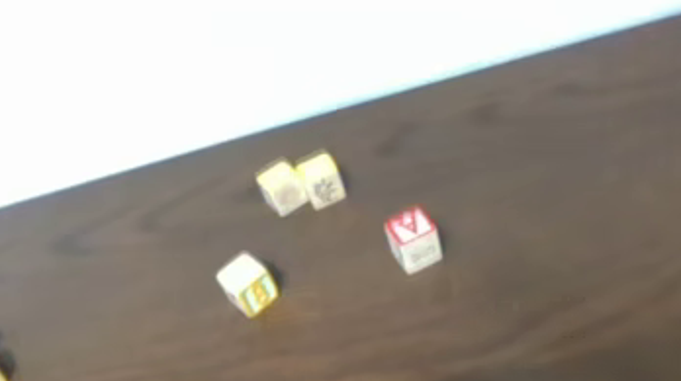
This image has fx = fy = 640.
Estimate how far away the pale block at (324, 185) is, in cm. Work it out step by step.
Actual size ≈ 4.4 cm
Edges: (311, 157), (333, 204)
Apparent size = √((333 − 311)² + (204 − 157)²) = 52 px
Depth = focal length × actual size ÷ apparent size = 640 × 4.4 ÷ 52 = 54.2 cm
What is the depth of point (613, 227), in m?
0.44
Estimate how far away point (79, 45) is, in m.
0.58
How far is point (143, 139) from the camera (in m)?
0.66
